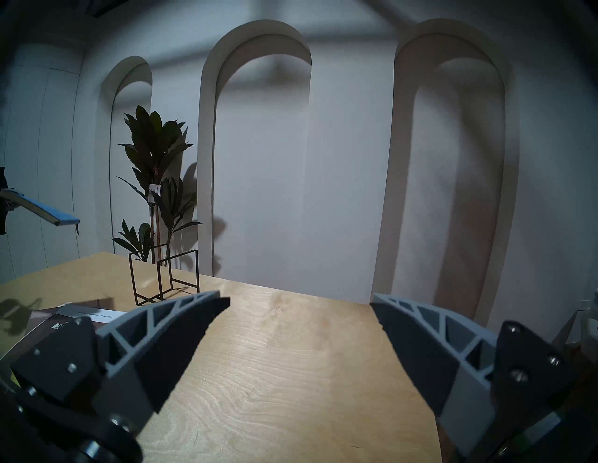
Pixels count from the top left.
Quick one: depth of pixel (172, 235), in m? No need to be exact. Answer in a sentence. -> Pixel (172, 235) appears at a camera distance of 1.75 metres.
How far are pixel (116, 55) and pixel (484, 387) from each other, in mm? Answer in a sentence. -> Between pixel (116, 55) and pixel (484, 387), the distance is 2910 millimetres.
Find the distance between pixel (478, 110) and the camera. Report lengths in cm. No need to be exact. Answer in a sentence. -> The camera sees pixel (478, 110) at a depth of 124 centimetres.
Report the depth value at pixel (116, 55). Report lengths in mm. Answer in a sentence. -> Along the camera's viewing axis, pixel (116, 55) is 1638 millimetres out.
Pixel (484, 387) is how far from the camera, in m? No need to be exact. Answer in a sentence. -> Pixel (484, 387) lies at roughly 0.05 metres from the camera.
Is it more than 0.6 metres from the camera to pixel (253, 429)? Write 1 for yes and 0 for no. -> 0
